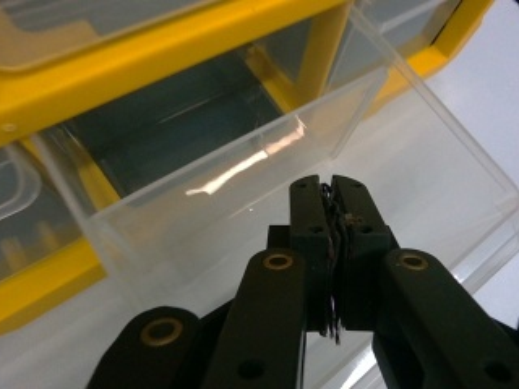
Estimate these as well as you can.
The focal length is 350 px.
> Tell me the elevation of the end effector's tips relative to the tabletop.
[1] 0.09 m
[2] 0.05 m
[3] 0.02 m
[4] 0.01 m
1
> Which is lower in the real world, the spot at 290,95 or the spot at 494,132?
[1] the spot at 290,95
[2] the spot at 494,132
2
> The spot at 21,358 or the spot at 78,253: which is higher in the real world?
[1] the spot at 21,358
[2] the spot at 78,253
2
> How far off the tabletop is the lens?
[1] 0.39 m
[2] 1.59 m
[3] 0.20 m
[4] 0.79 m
3
